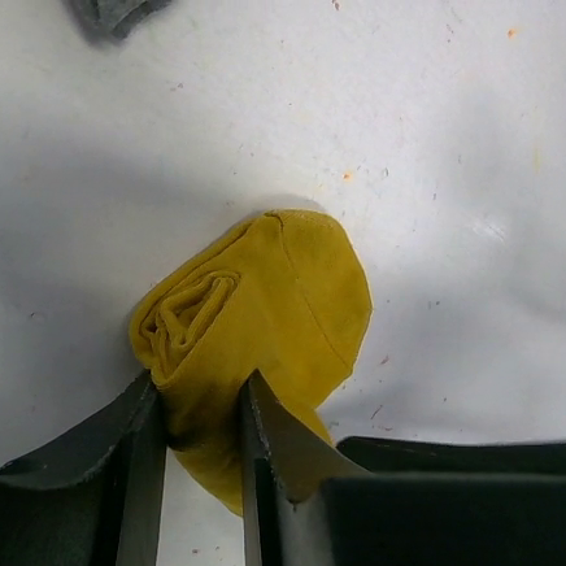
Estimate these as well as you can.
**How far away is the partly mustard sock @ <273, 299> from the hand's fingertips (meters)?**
0.034

